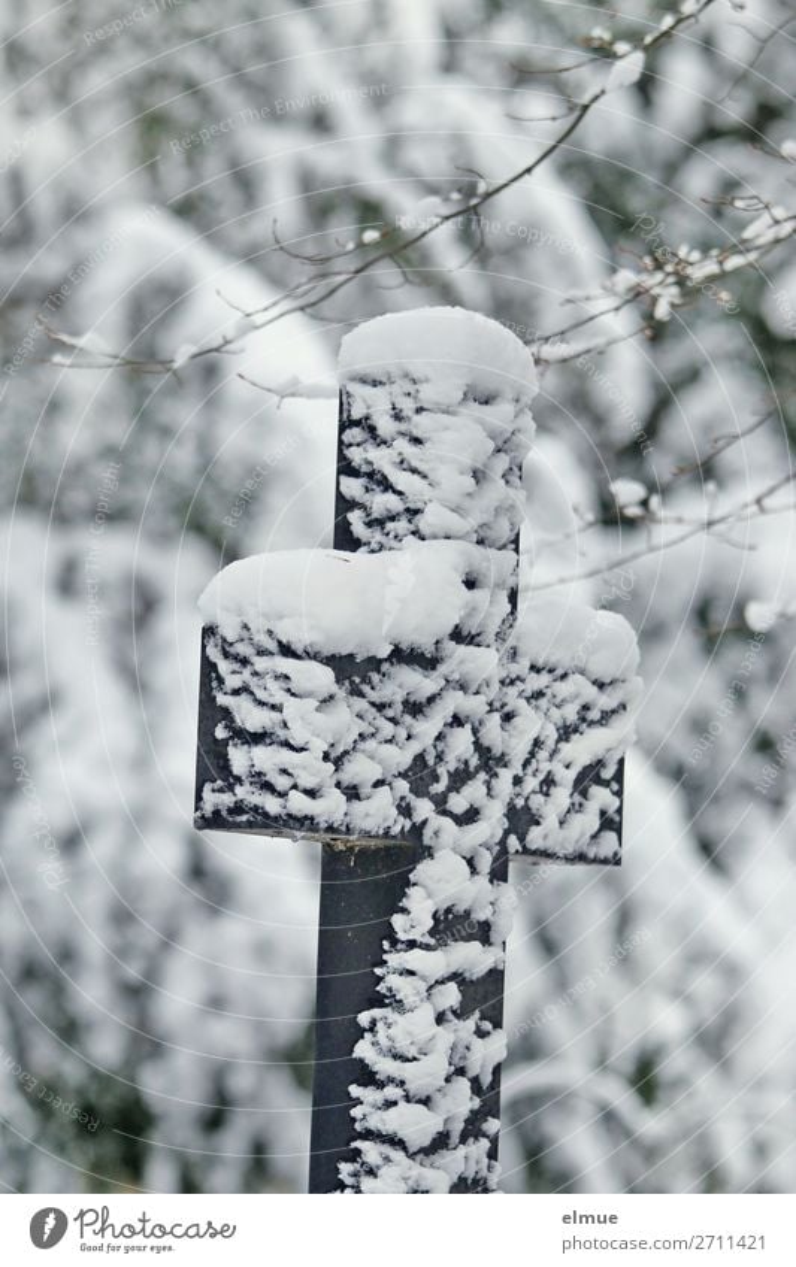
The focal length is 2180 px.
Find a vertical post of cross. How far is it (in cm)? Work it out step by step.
Pixel: (399, 500)
Opposite edges: (333, 1187), (447, 309)
Span in pixels = sqrt((447 - 333)^2 + (1187 - 309)^2) = 885 px
Real span ≈ 78.0 cm
Distance from the camera = focal length * real span / span in pixels = 2180 * 78.0 / 885 = 192.1 cm
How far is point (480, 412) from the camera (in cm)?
193.7
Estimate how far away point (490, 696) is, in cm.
192.0
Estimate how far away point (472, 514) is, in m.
1.94
